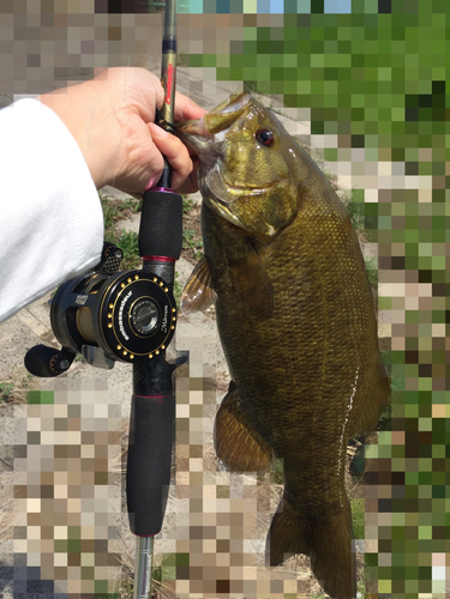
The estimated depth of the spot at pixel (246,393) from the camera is 43.3 centimetres.
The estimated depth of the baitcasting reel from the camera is 36.6 centimetres.
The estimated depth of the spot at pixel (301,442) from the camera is 43.8 centimetres.
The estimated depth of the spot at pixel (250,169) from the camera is 40.5 centimetres.
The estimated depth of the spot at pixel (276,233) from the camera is 40.5 centimetres.
